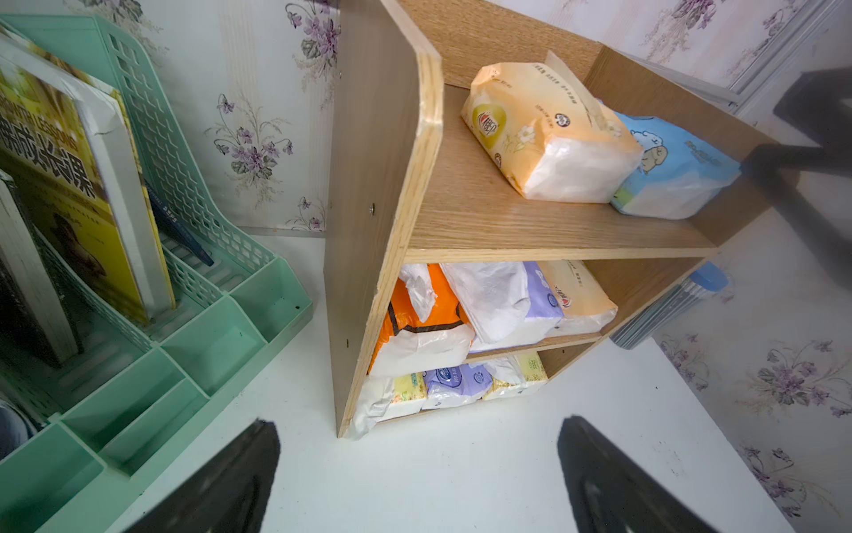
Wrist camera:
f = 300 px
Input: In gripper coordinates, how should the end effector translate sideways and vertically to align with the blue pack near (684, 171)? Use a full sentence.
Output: To center the blue pack near (684, 171) on the tool axis, the gripper moves 214 millimeters right and 41 millimeters up.
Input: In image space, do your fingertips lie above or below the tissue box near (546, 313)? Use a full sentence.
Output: The fingertips appear below the tissue box near (546, 313) in the picture.
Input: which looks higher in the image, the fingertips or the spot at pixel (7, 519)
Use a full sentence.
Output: The fingertips are higher in the image.
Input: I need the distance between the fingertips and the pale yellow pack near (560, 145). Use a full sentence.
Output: The separation between the fingertips and the pale yellow pack near (560, 145) measures 191 millimeters.
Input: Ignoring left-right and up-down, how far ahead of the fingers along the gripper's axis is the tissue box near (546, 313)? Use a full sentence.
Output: To be level with the tissue box near (546, 313), the gripper must still advance 178 millimeters.
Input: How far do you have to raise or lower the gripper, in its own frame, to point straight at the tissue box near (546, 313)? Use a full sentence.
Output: The up/down offset of the tissue box near (546, 313) from the tool axis, in gripper coordinates, is 86 millimeters down.
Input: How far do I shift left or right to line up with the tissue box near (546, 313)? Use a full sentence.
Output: For the fingers to line up with the tissue box near (546, 313), the hand should shift 123 millimeters right.
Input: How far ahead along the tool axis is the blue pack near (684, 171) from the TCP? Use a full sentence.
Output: To be level with the blue pack near (684, 171), the gripper must still advance 184 millimeters.
